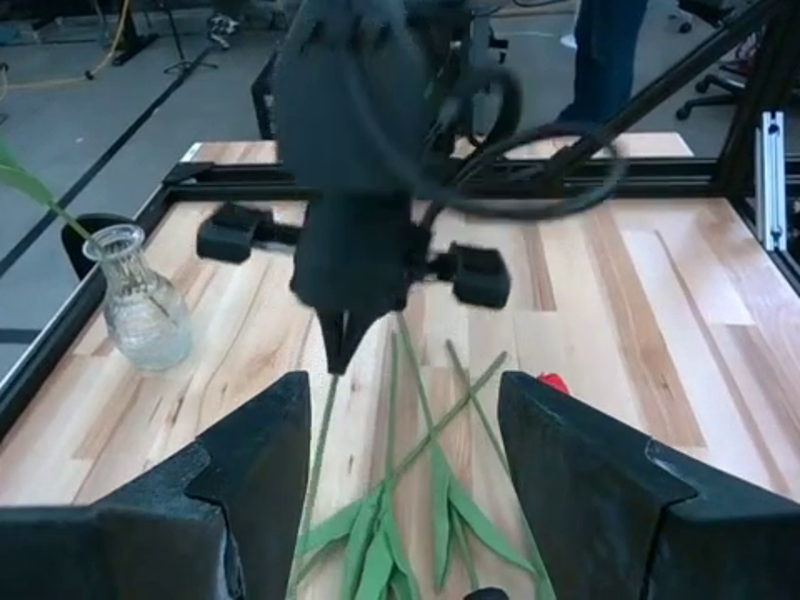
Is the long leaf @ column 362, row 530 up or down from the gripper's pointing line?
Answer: Down
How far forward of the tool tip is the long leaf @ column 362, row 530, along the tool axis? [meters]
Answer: Approx. 0.20m
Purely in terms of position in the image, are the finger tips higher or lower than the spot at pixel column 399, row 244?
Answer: Lower
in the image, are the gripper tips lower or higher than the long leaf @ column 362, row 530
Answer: Higher
